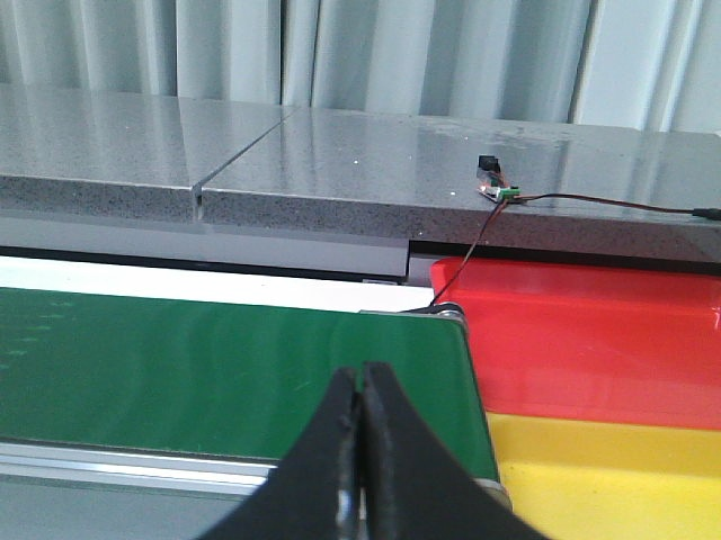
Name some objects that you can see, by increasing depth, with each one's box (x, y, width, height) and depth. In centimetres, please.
- green board: [0, 288, 498, 191], 32.1 cm
- yellow plastic bin: [488, 413, 233, 127], 35.4 cm
- red plastic bin: [442, 259, 279, 171], 51.1 cm

